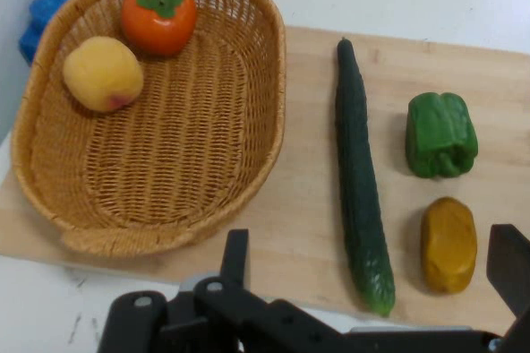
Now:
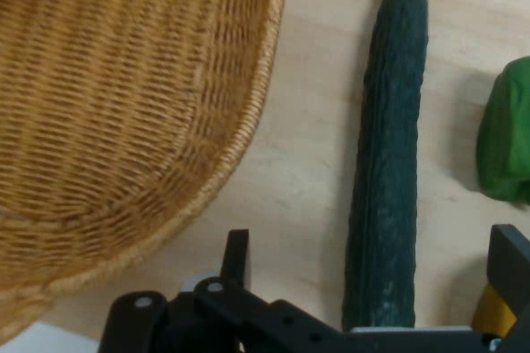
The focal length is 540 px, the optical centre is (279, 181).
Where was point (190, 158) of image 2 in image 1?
[243, 178]
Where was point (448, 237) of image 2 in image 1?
[398, 200]
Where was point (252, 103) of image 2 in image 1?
[277, 134]
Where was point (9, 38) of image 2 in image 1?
[130, 132]
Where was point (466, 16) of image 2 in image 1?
[387, 87]
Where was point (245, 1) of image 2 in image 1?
[262, 93]
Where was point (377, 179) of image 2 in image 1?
[351, 170]
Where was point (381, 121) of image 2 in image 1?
[348, 142]
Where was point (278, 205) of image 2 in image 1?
[298, 197]
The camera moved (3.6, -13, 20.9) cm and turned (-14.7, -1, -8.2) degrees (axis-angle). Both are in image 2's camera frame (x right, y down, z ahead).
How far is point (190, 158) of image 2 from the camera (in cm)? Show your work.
Same point in image 1: (243, 178)
Lens distortion: small
With the camera's turn undone = (243, 178) rotated by (14.7, 1, 8.2) degrees = (262, 32)
Shift in y = 32 - 158 = -126 px
Pixels from centre = 32 - 181 = -149 px
Depth = (focal length * move down - pixels from centre * move ahead) / shift = (540 * (-13) - (-149) * 20.9) / (-126) = (-7020 - (-3114.1)) / (-126) = -3905.9 / (-126) = 31.0 cm
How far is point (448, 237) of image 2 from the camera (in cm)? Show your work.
Same point in image 1: (398, 200)
Lens distortion: small
With the camera's turn undone = (398, 200) rotated by (14.7, 1, 8.2) degrees = (417, 78)
Shift in y = 78 - 237 = -159 px
Pixels from centre = 78 - 181 = -103 px
Depth = (focal length * move down - pixels from centre * move ahead) / shift = (540 * (-13) - (-103) * 20.9) / (-159) = (-7020 - (-2152.7)) / (-159) = -4867.3 / (-159) = 30.6 cm
